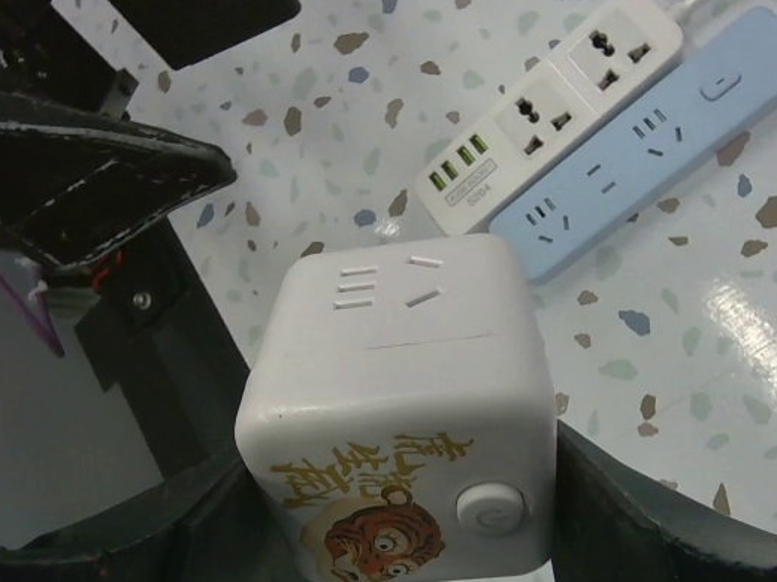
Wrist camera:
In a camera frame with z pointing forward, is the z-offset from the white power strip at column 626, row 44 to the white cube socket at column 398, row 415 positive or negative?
negative
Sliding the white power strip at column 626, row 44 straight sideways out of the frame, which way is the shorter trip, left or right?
right
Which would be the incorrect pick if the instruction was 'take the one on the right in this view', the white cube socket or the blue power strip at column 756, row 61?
the white cube socket
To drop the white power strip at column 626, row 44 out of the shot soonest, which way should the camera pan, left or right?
left
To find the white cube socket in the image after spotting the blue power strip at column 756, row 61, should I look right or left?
left
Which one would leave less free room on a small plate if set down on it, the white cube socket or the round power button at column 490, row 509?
the white cube socket
